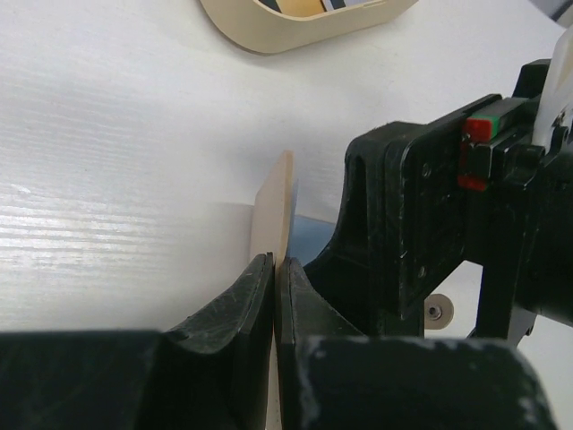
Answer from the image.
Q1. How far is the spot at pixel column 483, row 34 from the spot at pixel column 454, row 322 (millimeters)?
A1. 281mm.

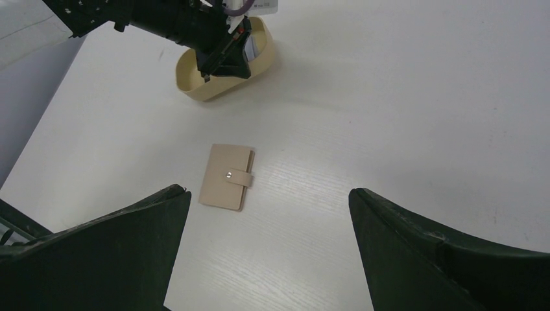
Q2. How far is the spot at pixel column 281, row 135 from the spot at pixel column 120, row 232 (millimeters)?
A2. 398mm.

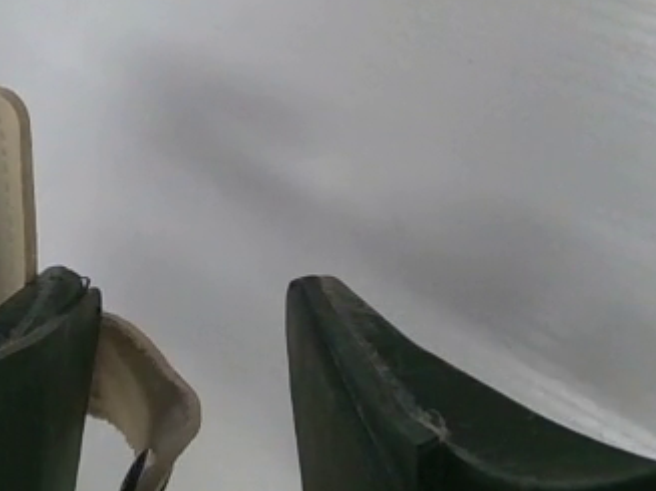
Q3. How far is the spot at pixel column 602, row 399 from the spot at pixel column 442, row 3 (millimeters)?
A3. 123mm.

